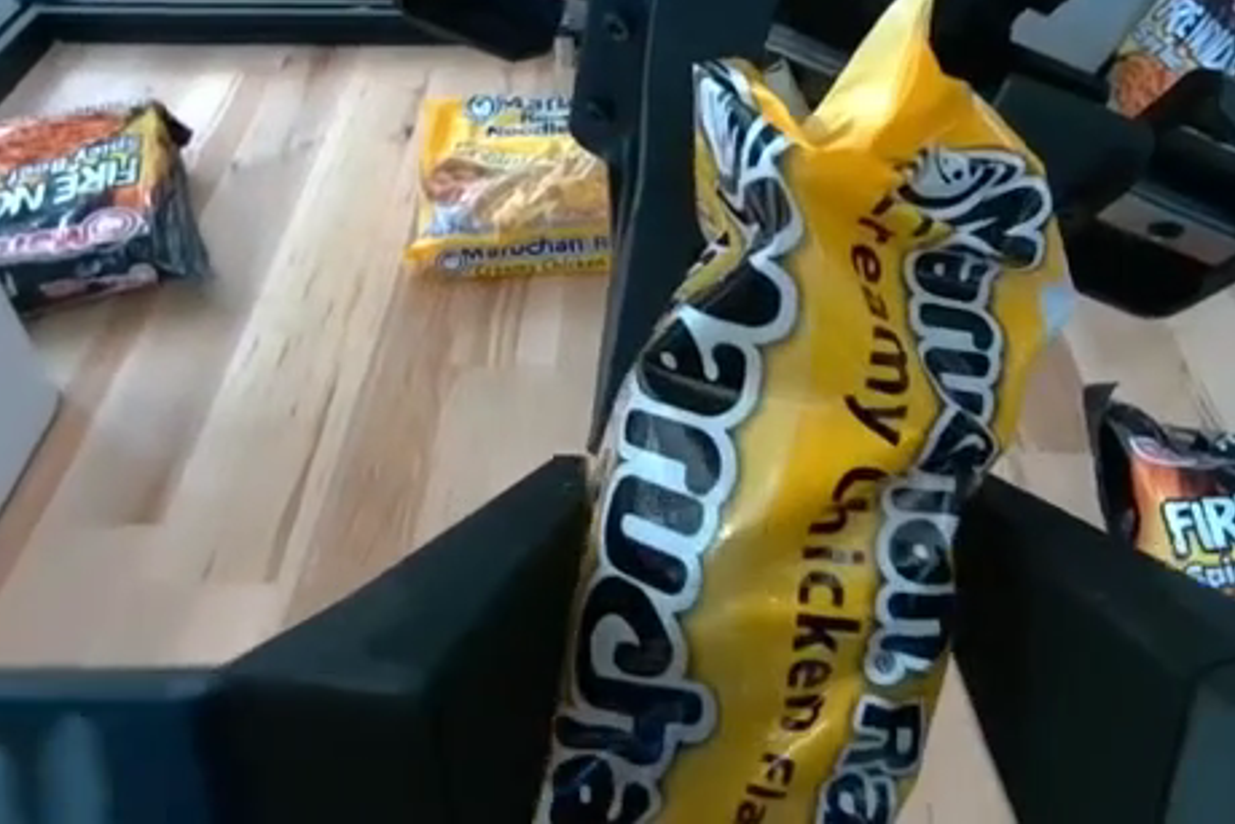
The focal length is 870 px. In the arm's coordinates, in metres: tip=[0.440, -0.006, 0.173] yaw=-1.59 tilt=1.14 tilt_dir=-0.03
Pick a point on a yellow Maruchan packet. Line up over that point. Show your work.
Yellow Maruchan packet: at (809, 430)
Spot straight below the gripper: (767, 499)
Offset right in the picture: about 0.001 m
Offset up in the picture: about -0.013 m (as if seen from straight overhead; perspective puts the point's pixel above the landing spot)
Picture right, in the arm's axes = (cos(yaw), sin(yaw)) = (cos(-1.59), sin(-1.59)) = (-0.019, -1.000)
Picture up, in the arm's axes = (-sin(yaw), cos(yaw)) = (1.000, -0.019)
Move = offset right * picture right + offset up * picture up = 0.001 * (-0.019, -1.000) + (-0.013) * (1.000, -0.019) = (-0.013, -0.001) m
Target = tip + move = (0.440, -0.006) + (-0.013, -0.001) = (0.427, -0.007) m
Distance to move = sqrt((-0.013)^2 + (-0.001)^2) = 0.013 m
Lined up before the move (within 0.02 m)? 0.013 < 0.02, so yes
